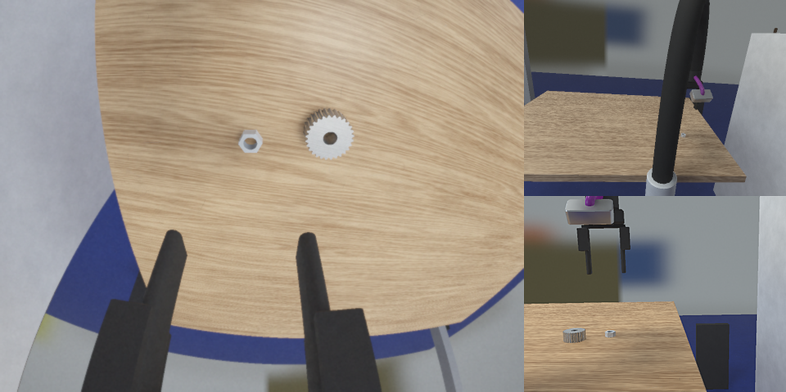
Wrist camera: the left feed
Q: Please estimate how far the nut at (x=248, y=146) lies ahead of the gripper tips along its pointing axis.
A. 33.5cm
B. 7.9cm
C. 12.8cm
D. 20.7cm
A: C. 12.8cm
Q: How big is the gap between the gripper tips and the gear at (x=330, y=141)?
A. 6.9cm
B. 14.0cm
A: B. 14.0cm
